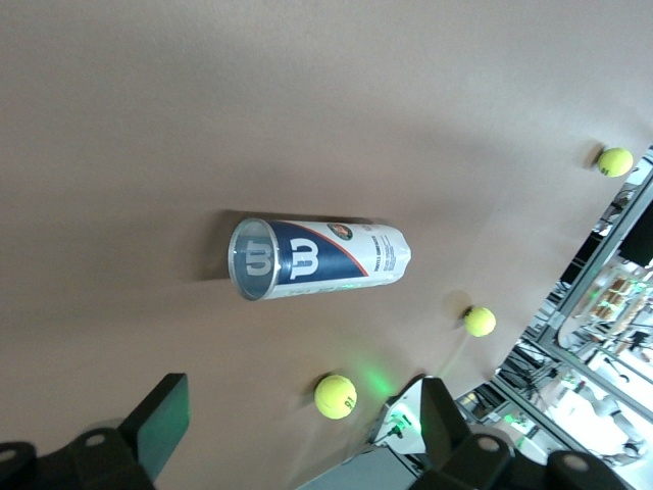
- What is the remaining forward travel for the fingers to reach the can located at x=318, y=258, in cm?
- Around 20.7 cm
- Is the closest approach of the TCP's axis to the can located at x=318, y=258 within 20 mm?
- No
